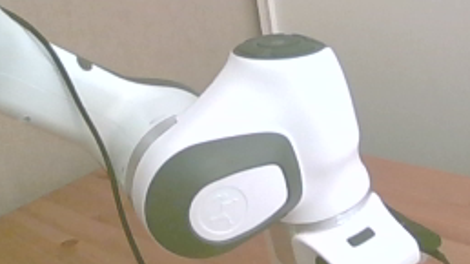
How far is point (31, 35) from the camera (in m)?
0.51
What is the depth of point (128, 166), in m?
0.50
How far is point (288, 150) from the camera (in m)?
0.49
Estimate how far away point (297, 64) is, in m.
0.50
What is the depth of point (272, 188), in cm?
48.1
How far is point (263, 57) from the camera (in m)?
0.50
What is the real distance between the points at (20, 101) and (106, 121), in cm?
6.7
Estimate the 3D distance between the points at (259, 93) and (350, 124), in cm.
7.7
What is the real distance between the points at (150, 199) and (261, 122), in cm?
8.8
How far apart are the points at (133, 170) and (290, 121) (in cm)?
11.3
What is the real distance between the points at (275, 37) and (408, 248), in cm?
18.1
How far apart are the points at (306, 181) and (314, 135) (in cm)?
3.5
